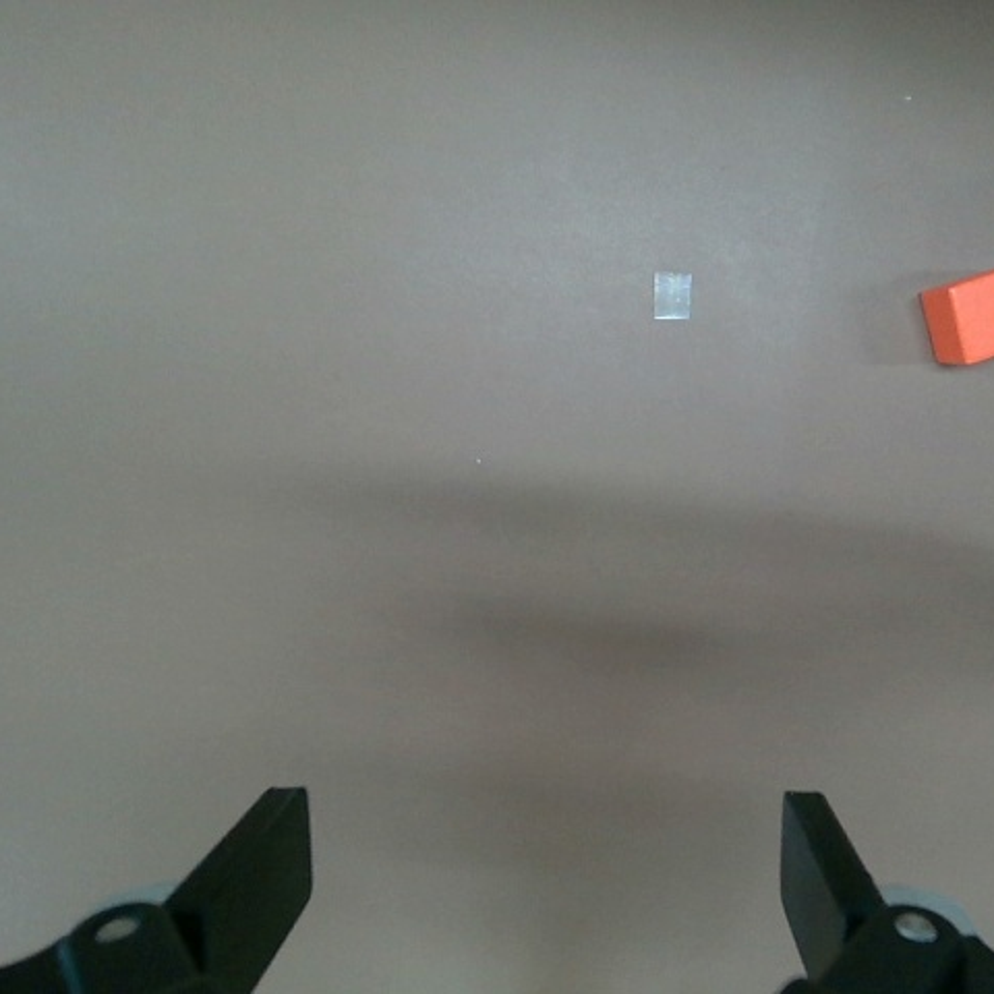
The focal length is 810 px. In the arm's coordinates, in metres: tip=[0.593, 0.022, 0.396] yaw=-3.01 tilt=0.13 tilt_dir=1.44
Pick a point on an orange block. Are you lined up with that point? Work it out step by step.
Orange block: pixel (980, 315)
Where the gripper would land: (603, 473)
Error right in the image ≈ 0.233 m
Error up in the image ≈ 0.103 m
Image right, in the arm's axes = (cos(yaw), sin(yaw)) = (cos(-3.01), sin(-3.01)) = (-0.991, -0.131)
Image up, in the arm's axes = (-sin(yaw), cos(yaw)) = (0.131, -0.991)
Move = error right * image right + error up * image up = 0.233 * (-0.991, -0.131) + 0.103 * (0.131, -0.991) = (-0.217, -0.133) m
New position = tip + move = (0.593, 0.022) + (-0.217, -0.133) = (0.376, -0.111) m
Length of the move = sqrt((-0.217)^2 + (-0.133)^2) = 0.255 m
Lined up (within 0.02 m)? 0.255 >= 0.02, so no
